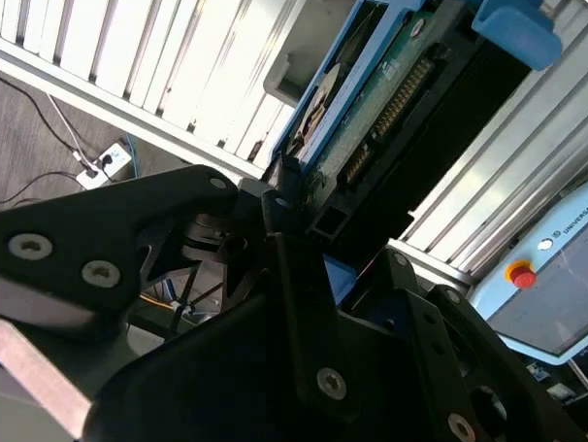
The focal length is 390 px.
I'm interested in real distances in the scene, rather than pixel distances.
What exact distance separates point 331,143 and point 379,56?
0.107 feet

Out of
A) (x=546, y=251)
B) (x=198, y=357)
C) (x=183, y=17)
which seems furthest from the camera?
(x=546, y=251)

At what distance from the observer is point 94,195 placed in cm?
8.3

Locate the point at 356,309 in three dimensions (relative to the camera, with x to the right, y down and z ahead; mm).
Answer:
(20, 28, 123)

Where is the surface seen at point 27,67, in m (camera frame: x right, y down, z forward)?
(-0.301, -0.173, 0.430)

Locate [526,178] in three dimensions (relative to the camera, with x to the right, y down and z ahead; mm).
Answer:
(296, -54, 485)

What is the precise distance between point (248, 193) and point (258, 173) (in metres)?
0.372

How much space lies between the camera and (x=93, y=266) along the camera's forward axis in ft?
0.225

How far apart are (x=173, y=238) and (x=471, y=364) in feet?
0.287

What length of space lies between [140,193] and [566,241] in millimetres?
553

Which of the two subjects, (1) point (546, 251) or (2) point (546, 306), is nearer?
(1) point (546, 251)

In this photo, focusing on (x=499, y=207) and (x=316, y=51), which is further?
(x=499, y=207)

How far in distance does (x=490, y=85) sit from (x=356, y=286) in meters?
0.070

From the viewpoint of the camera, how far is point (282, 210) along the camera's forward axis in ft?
0.380

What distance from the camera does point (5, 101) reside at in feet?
4.292

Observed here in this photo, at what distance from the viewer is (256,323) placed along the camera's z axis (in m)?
0.078

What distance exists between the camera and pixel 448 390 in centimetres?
7.6

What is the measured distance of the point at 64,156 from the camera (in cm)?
140.3

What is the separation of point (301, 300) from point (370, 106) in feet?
0.225

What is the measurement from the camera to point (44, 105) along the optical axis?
1310 millimetres

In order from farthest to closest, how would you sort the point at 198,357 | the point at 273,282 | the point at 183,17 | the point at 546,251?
the point at 546,251 > the point at 183,17 > the point at 273,282 > the point at 198,357

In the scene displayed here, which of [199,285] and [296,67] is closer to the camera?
[296,67]

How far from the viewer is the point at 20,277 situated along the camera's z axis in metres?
0.061
